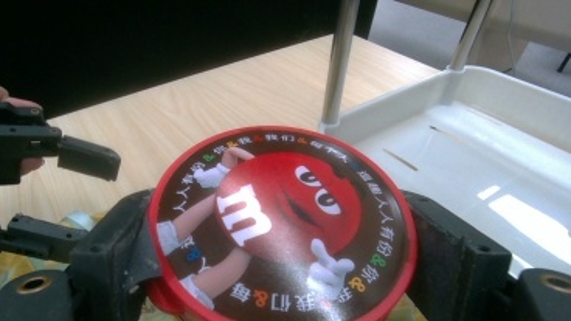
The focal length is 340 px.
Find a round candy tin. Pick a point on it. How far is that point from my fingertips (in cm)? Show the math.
Where the fingertips would meet: at (268, 205), depth ≈ 11.2 cm
Round candy tin: at (284, 233), depth ≈ 7.7 cm
Ahead = object depth − fingertip depth = 7.7 − 11.2 = -3.5 cm
Right of the fingertips ≈ 0.1 cm
Down from the fingertips ≈ 0.4 cm
Total distance = √(ahead² + right² + down²) = √((-3.5)² + 0.1² + 0.4²) = 3.5 cm
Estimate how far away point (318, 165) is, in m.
0.09
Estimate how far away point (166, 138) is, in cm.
37.3
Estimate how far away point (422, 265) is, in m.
0.08
